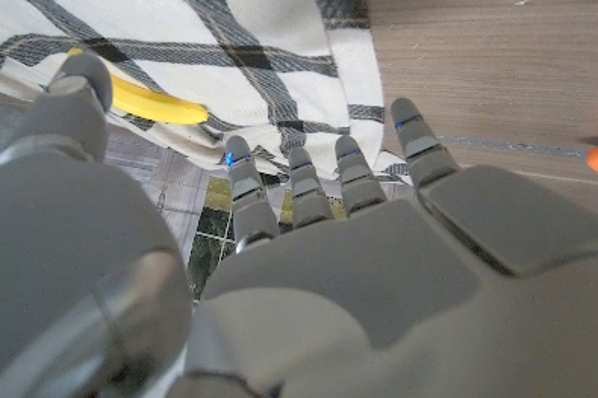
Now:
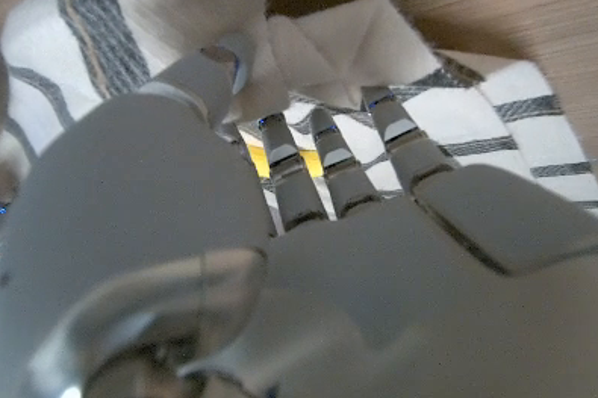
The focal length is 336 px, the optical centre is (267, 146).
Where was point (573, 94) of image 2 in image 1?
[433, 71]
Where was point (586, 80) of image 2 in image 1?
[444, 59]
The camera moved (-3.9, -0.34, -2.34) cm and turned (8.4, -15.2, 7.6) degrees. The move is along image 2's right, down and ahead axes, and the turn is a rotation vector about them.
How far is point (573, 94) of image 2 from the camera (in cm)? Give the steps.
In image 1: (433, 71)
Lens distortion: small, but non-square pixels can throw off triangulation
Depth ≈ 24.8 cm
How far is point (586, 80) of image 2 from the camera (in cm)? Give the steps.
In image 1: (444, 59)
Lens distortion: small, but non-square pixels can throw off triangulation
Depth ≈ 23.4 cm
